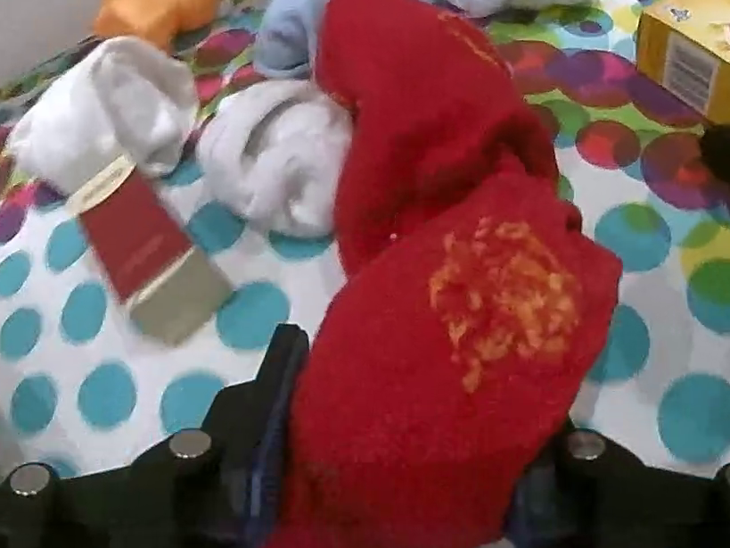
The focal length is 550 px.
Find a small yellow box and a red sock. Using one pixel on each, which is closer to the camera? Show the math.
Small yellow box: pixel (718, 45), depth ≈ 15.7 cm
Red sock: pixel (462, 336), depth ≈ 8.8 cm
Compare the depths: 8.8 < 15.7
Answer: red sock
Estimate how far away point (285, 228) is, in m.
0.172
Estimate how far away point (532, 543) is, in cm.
6.3
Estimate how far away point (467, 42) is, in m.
0.161
